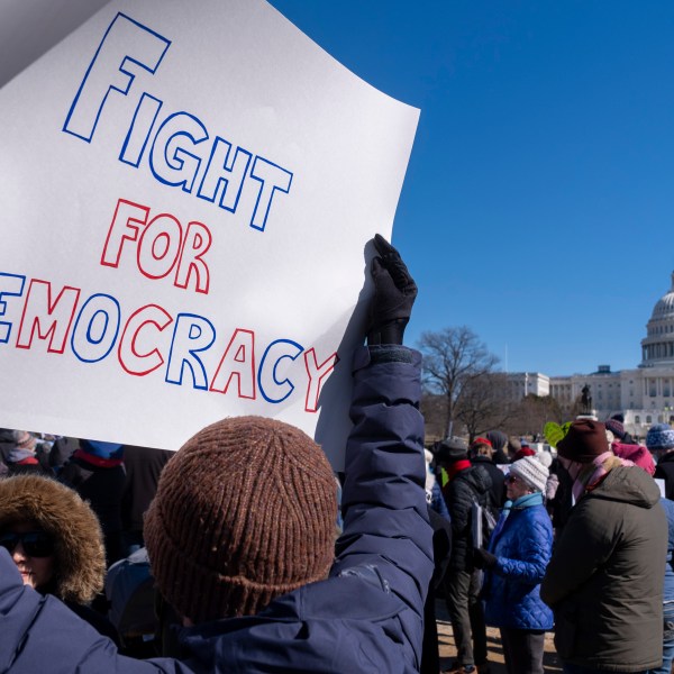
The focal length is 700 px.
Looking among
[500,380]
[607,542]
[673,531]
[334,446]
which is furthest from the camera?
[500,380]

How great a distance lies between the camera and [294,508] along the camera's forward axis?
3.75ft

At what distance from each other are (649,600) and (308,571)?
2.64 meters

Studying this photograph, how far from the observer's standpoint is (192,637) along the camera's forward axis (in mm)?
1093

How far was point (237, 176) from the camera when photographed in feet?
6.42

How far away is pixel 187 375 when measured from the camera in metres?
1.88

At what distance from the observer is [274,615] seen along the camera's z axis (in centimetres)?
108

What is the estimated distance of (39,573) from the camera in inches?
80.8

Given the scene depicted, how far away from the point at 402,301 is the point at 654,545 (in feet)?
6.54

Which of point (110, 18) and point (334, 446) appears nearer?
point (110, 18)

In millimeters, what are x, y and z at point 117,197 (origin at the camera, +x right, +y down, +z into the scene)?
(-543, -346, 1740)

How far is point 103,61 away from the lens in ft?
5.48

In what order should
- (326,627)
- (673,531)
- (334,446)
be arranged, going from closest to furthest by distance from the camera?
1. (326,627)
2. (334,446)
3. (673,531)

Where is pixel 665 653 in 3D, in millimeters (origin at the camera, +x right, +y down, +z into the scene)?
(1730, 1665, 3707)

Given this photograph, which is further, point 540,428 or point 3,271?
point 540,428

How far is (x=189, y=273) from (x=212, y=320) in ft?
0.48

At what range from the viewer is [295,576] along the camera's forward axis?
1.15 m

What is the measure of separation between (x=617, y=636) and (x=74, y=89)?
3.04 metres

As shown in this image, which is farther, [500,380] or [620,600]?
[500,380]

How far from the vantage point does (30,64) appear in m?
1.54

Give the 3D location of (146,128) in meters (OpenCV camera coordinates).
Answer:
(-0.48, -0.53, 1.78)

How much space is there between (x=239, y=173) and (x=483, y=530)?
442 centimetres

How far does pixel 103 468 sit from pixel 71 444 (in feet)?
6.37
